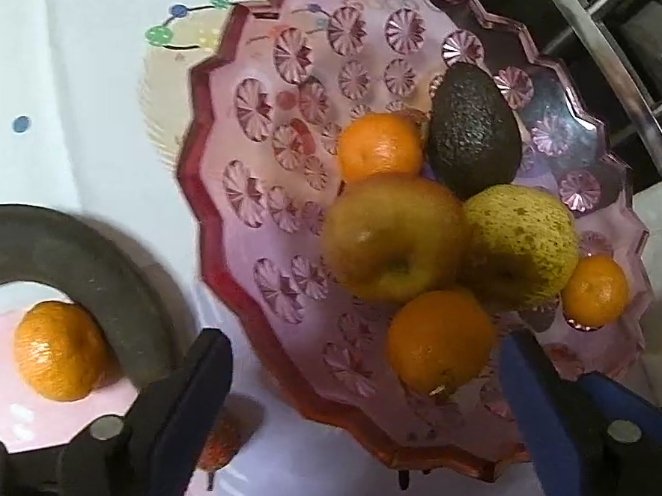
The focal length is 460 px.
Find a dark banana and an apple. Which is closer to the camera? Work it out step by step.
Dark banana: pixel (64, 259), depth ≈ 15.9 cm
Apple: pixel (394, 236), depth ≈ 18.4 cm
Depths: 15.9 < 18.4
Answer: dark banana
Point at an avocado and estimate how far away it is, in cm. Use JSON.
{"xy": [472, 132], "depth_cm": 24.2}
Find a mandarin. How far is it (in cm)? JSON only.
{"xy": [61, 348], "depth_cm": 13.9}
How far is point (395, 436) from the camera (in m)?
0.149
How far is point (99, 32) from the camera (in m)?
0.228
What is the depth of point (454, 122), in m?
0.244
